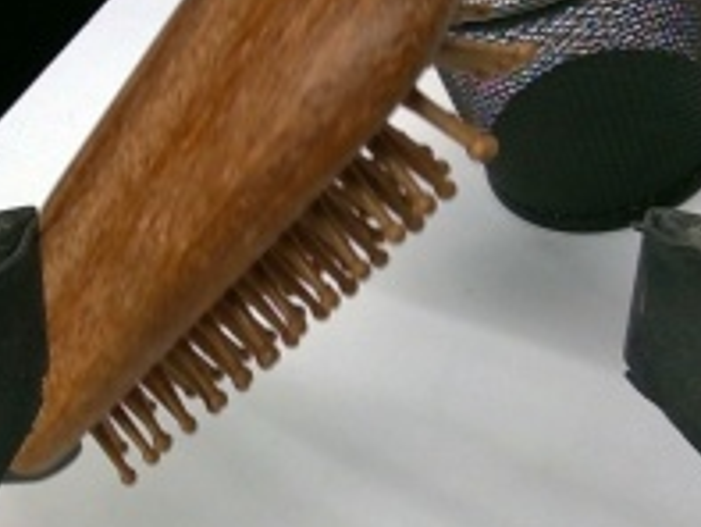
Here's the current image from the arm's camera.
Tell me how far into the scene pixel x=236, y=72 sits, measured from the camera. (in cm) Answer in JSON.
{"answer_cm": 10.2}
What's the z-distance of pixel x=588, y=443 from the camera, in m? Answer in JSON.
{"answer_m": 0.229}
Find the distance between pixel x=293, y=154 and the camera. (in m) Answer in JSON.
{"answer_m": 0.097}
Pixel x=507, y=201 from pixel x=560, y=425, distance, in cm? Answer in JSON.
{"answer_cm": 8.4}
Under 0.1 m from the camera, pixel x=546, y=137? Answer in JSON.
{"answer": false}
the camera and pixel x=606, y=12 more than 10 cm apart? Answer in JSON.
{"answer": true}
